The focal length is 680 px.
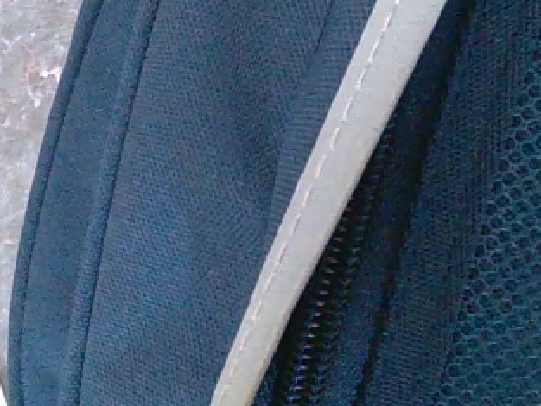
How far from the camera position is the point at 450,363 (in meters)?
0.100

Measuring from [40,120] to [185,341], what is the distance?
0.350 m

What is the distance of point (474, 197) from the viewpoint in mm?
99

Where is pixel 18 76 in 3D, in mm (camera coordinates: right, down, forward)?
(-165, -83, 432)

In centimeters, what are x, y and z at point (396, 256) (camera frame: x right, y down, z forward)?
(1.8, 0.8, 9.7)

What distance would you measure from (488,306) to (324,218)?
0.037 meters

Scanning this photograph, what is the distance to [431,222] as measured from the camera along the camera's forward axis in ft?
0.322

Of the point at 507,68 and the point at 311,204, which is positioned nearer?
the point at 311,204

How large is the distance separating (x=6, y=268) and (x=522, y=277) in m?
0.393

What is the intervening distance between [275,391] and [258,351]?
0.014 meters

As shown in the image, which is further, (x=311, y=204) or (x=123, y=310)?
(x=123, y=310)

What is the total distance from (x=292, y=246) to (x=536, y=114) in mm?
44

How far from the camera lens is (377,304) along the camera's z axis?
96mm

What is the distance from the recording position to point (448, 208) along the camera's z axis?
3.87 inches

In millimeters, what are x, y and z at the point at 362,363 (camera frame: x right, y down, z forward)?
(13, 23, 96)

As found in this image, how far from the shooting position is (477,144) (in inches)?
3.83

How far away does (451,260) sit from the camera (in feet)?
0.325

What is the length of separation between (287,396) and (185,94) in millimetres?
52

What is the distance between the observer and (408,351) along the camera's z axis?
9.8 cm

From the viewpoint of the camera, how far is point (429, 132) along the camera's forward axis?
0.095m
